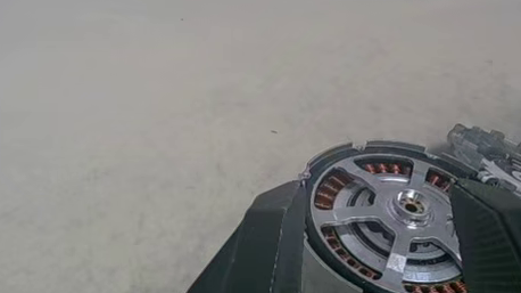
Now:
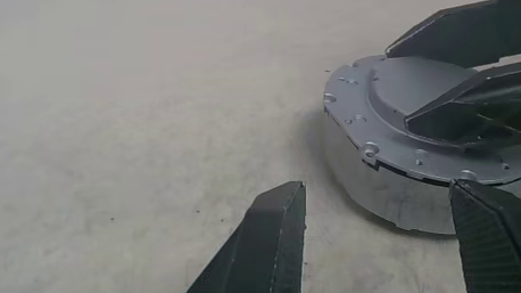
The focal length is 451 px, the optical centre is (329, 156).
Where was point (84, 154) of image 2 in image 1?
[5, 230]
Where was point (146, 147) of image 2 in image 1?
[77, 219]
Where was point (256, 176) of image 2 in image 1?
[198, 247]
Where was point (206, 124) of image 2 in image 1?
[145, 190]
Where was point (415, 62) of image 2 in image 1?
moved
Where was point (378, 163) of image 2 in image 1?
moved
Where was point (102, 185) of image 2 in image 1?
[24, 266]
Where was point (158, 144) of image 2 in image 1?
[91, 214]
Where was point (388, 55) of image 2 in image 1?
moved
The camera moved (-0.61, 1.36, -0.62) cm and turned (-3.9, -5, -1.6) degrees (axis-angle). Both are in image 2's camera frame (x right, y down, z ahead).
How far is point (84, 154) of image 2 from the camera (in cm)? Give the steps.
Same point in image 1: (5, 230)
Lens distortion: too large to triangulate
Estimated depth ≈ 18.3 cm
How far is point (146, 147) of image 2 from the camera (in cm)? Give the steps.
Same point in image 1: (77, 219)
Lens distortion: small
Without the rotation = (77, 219) rotated by (3.9, 5, 1.6) degrees = (127, 180)
Parallax in y = 180 - 147 = 33 px
Pixels from centre = 180 - 156 = 24 px
Depth = (focal length * move down - pixels from centre * move ahead) / parallax = (451 * 1.36 - 24 * (-0.62)) / 33 = (613.36 - (-14.88)) / 33 = 628.24 / 33 = 19.0 cm
